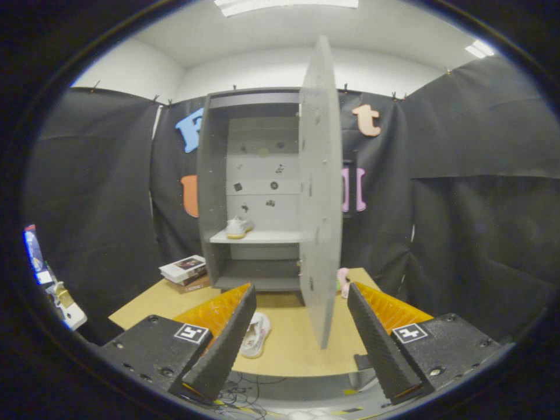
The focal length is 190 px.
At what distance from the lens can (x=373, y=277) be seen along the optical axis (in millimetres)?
1078

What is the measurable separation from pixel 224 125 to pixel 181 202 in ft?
2.06

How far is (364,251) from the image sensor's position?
42.65 inches

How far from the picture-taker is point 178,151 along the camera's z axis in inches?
41.15

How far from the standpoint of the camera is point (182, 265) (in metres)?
0.84

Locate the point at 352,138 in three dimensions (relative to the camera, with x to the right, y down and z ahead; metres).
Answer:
(0.443, -0.518, 1.034)

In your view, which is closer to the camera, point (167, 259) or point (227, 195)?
point (227, 195)

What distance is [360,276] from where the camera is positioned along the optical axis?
0.87 metres

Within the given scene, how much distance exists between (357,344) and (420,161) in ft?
3.78

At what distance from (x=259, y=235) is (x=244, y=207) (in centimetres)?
19.6

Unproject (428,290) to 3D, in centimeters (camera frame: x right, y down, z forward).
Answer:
(91.3, 58.8, 78.5)

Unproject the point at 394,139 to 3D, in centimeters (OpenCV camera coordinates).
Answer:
(74.7, -54.7, 99.4)

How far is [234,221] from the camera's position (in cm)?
64.5

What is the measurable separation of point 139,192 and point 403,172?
169.8cm

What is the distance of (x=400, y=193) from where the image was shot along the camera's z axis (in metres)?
1.00

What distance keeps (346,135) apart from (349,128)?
0.211 feet

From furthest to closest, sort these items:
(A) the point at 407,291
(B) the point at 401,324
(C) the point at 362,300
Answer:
1. (A) the point at 407,291
2. (C) the point at 362,300
3. (B) the point at 401,324

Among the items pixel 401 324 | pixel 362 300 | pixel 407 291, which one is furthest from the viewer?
pixel 407 291

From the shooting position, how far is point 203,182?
0.58 metres

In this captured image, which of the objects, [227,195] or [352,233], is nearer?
[227,195]

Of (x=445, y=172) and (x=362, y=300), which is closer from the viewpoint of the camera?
(x=362, y=300)

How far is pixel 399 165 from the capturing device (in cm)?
99.3

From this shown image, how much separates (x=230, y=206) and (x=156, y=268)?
31.70 inches
